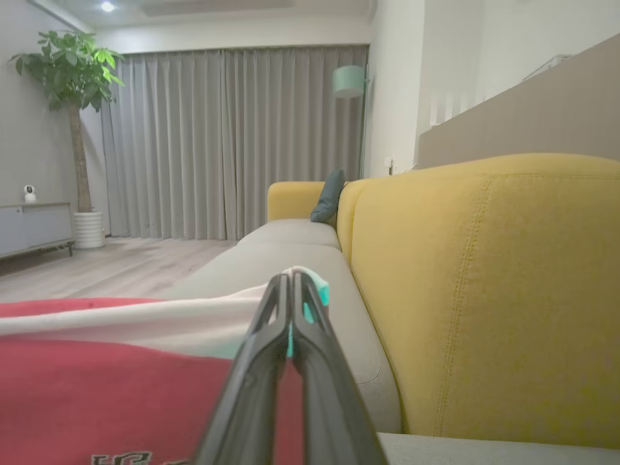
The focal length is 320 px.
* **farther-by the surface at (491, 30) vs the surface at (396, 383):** 3.2 ft
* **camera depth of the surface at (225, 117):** 12.0 ft
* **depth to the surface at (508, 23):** 4.6 ft
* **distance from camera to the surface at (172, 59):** 11.7 ft
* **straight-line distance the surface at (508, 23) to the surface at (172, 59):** 11.1 ft
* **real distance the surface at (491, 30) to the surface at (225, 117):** 9.2 ft
